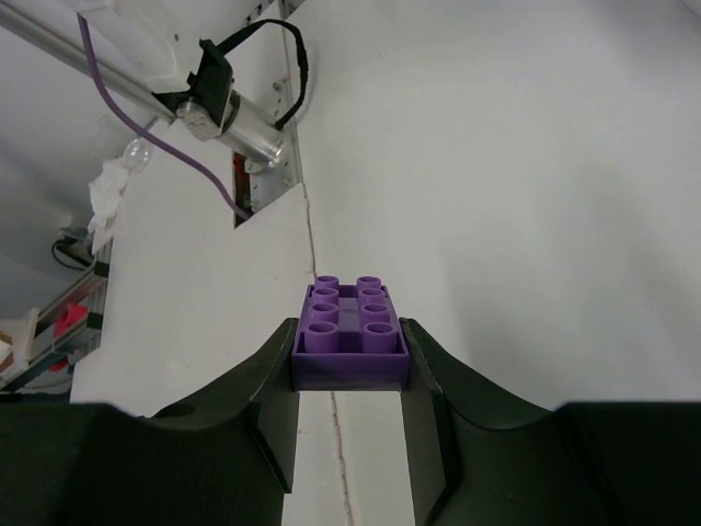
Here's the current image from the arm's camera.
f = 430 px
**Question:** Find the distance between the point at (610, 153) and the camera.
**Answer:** Approx. 313 millimetres

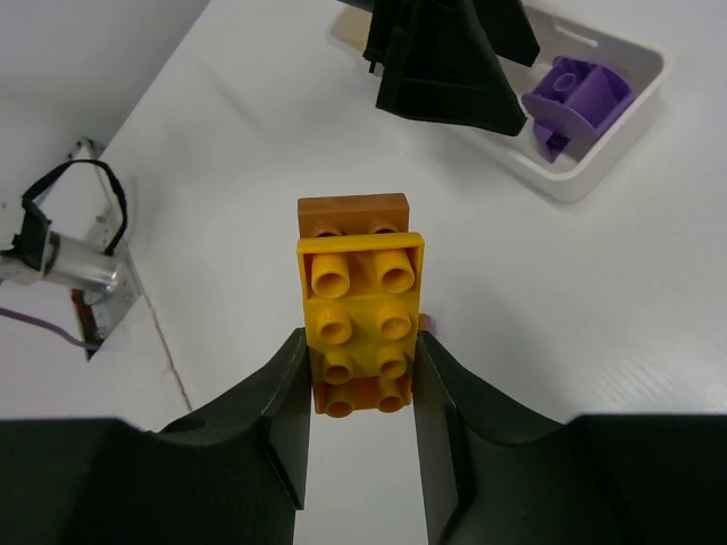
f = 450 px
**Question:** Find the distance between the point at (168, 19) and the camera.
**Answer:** Approx. 756 millimetres

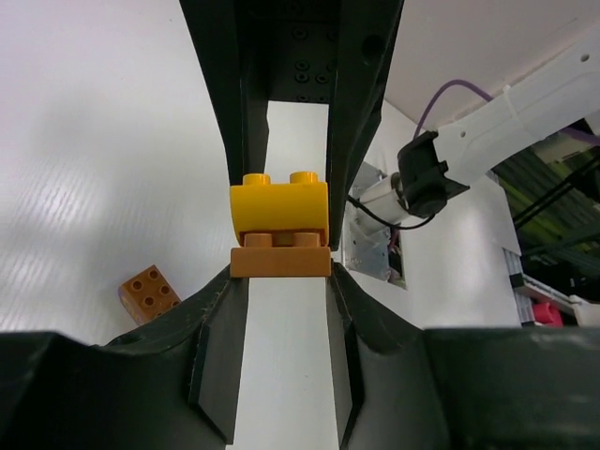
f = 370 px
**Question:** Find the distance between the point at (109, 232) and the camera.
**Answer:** Approx. 322 millimetres

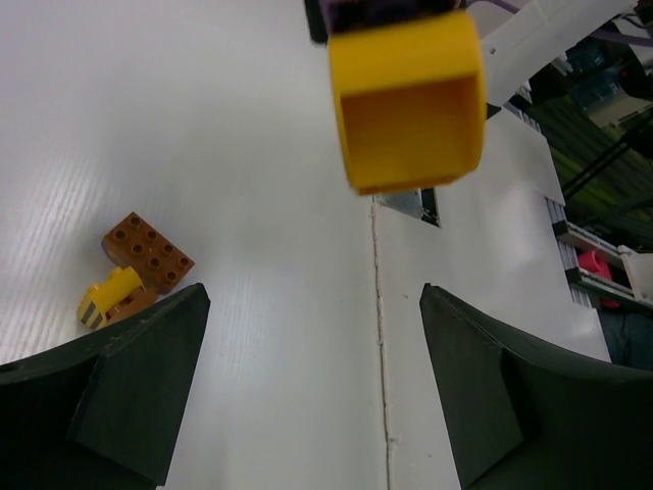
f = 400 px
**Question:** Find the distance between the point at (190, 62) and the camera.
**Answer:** Approx. 428 millimetres

